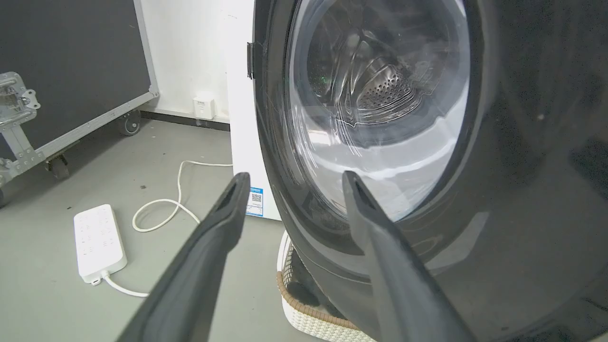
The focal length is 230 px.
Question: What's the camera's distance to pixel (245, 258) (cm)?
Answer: 60.8 centimetres.

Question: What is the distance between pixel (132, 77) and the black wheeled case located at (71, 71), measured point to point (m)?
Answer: 0.272 metres.

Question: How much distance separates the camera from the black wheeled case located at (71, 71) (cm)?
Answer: 70.1 centimetres.

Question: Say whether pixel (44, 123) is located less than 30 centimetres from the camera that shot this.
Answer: No.

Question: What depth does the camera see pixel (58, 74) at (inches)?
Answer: 26.0 inches.

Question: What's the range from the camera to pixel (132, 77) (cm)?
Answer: 96.2 centimetres.

